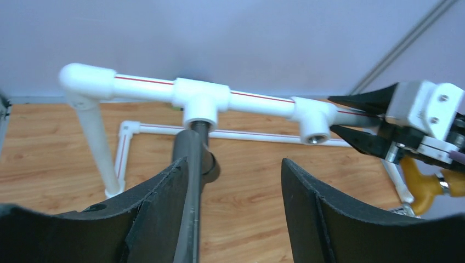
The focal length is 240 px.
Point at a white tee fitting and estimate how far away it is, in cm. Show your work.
Position in the image: (313, 114)
Edge pixels: (307, 144), (314, 100)
Size in pixels = sqrt((314 - 307)^2 + (144 - 100)^2) = 45 px
True size: about 5.8 cm
Distance = focal length * true size / size in pixels = 240 * 5.8 / 45 = 30.9 cm
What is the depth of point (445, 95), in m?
0.20
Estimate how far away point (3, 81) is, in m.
0.56
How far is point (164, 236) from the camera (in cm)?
9.9
